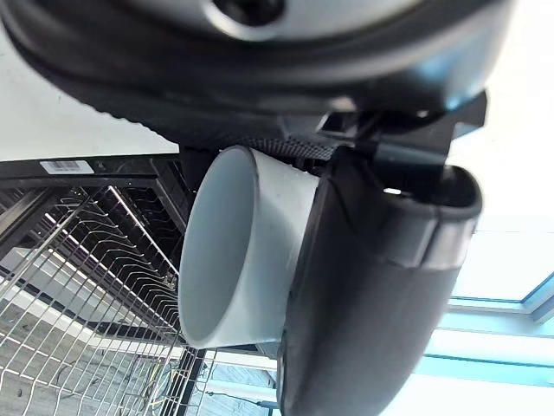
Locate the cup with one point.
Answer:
(238, 251)

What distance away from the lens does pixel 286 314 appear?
8.3 centimetres

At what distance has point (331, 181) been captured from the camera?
61mm

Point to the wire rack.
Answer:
(77, 295)

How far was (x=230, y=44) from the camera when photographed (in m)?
0.046

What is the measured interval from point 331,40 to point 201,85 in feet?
0.081

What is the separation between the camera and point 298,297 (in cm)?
7.1

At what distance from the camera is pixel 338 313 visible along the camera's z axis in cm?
6.1

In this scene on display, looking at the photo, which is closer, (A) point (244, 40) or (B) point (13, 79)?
(A) point (244, 40)

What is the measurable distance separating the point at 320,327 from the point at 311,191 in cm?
4.9

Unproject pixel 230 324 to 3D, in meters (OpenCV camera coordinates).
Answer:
(-0.018, 0.032, 0.079)

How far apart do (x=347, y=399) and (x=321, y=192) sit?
0.186ft

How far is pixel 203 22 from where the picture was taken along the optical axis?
0.139 ft

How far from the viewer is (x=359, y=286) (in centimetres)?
5.7

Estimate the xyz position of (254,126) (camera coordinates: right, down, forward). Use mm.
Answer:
(-8, -21, 61)

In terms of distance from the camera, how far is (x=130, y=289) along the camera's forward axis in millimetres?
488

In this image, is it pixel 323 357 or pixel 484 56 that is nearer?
pixel 484 56

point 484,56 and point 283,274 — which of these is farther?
point 283,274
